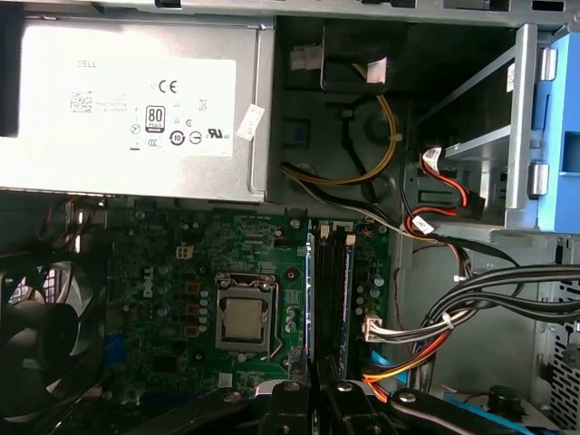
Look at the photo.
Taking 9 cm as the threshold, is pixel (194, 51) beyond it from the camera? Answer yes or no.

yes

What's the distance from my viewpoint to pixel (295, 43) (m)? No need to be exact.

~0.22 m

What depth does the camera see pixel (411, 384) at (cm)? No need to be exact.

~26 cm

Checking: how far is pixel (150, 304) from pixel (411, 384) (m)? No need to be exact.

~0.22 m

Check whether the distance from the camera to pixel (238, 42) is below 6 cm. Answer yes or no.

no

